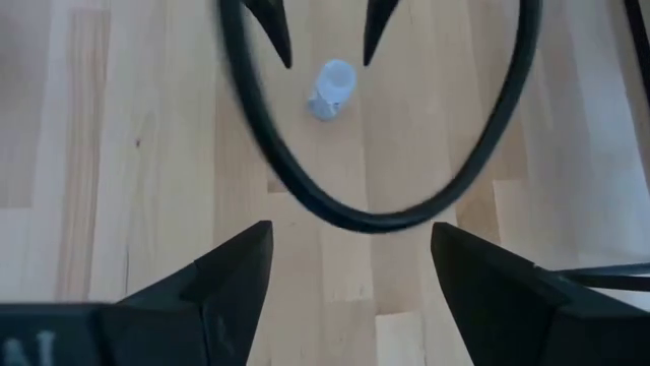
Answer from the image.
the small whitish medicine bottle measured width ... 3.1cm
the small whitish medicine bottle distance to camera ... 27.3cm
